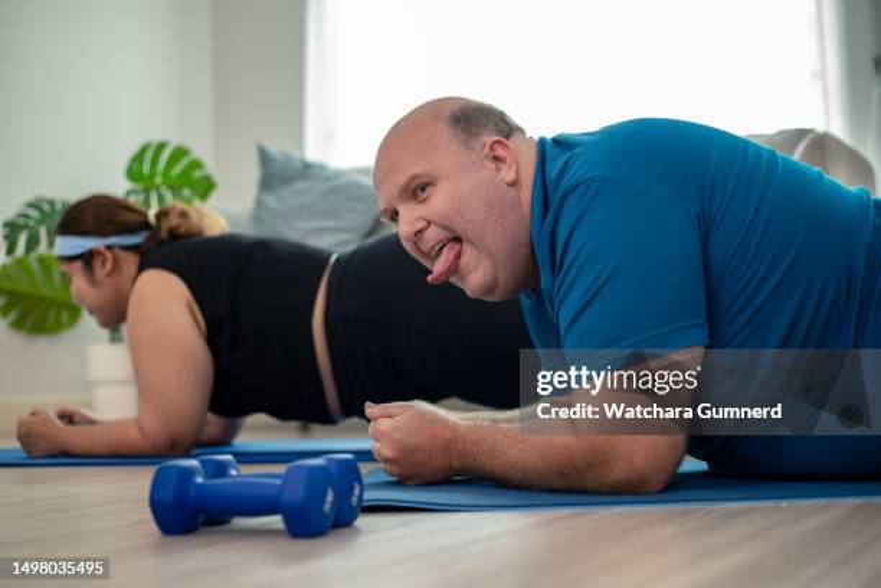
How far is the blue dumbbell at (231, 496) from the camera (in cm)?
120.7
